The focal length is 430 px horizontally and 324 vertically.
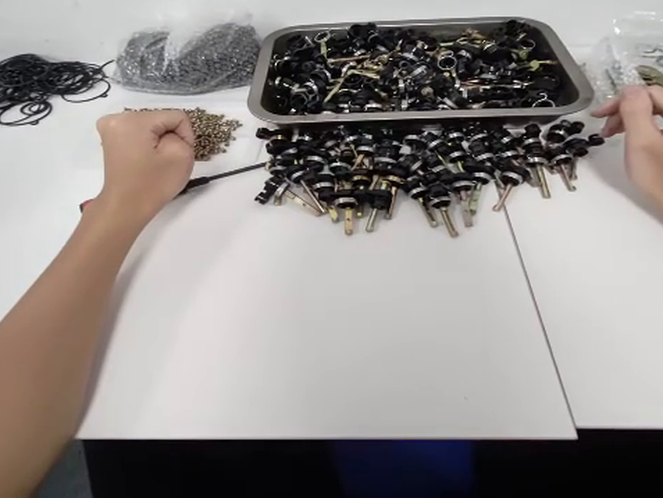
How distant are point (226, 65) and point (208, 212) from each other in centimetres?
21.6

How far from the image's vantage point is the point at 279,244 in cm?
34.0

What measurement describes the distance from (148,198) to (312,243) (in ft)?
0.410

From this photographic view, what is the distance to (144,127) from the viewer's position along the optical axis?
10.48 inches

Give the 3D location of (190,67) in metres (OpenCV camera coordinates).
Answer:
(-0.139, -0.236, 0.395)

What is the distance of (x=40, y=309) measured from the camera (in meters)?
0.271

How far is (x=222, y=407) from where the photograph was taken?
0.280 meters

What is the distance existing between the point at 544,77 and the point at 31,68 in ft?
1.851

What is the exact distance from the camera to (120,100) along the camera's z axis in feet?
1.505

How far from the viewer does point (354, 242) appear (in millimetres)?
337

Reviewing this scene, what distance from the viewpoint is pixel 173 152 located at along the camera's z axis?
0.280 metres

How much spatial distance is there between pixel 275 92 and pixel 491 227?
0.888 ft

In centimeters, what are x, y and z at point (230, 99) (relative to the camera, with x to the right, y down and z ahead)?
(-11.0, -21.8, 44.7)

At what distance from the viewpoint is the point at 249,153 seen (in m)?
0.397

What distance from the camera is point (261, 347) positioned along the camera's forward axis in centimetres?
29.2

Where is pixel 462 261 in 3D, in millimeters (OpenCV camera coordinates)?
(96, 10, 321)
